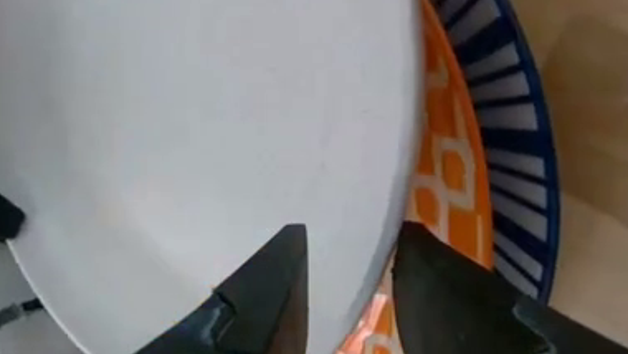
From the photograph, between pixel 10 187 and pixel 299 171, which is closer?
pixel 299 171

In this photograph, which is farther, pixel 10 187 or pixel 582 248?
pixel 10 187

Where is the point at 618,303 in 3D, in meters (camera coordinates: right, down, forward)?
(0.083, 0.034, 0.148)

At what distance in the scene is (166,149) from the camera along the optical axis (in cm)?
19.8

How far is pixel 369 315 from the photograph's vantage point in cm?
16.4

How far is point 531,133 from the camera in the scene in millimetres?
125

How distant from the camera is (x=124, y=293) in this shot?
19.8 cm

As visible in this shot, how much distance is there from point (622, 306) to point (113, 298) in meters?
0.165

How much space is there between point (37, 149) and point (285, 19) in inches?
4.81

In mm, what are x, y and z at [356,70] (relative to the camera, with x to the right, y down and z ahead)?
(11, -27, 135)

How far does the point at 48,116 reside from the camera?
208 mm

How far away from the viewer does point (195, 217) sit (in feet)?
0.634

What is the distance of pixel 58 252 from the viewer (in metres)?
0.206

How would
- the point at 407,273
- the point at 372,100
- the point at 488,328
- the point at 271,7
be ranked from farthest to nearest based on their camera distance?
the point at 271,7 > the point at 372,100 > the point at 407,273 > the point at 488,328

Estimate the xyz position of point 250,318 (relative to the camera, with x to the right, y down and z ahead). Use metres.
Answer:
(-0.008, 0.017, 0.065)

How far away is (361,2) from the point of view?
12.6 centimetres

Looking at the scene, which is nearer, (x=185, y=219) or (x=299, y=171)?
(x=299, y=171)

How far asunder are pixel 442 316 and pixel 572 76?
86 mm

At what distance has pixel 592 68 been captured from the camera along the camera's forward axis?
5.31 inches

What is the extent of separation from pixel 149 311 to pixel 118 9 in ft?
0.358

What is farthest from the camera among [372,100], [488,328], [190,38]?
[190,38]

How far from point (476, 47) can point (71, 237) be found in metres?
0.165

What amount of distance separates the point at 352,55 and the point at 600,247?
8.5cm
